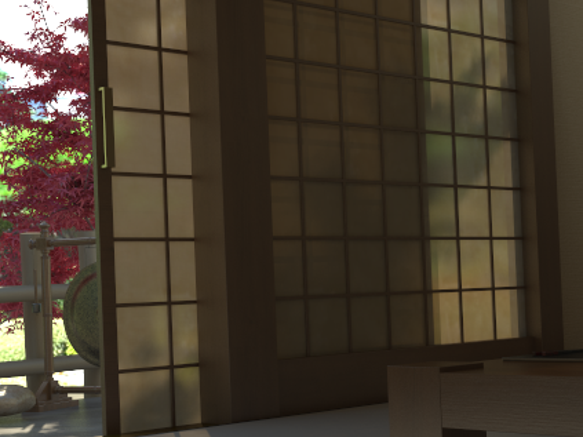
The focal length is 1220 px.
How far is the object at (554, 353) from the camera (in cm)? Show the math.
Edge pixels: (533, 355), (575, 352)
True span ≈ 9.0 cm
Apparent span = sqrt((575 - 533)^2 + (355 - 352)^2) = 42 px
Depth = focal length * true span / apparent span = 1220 * 9.0 / 42 = 261.4 cm
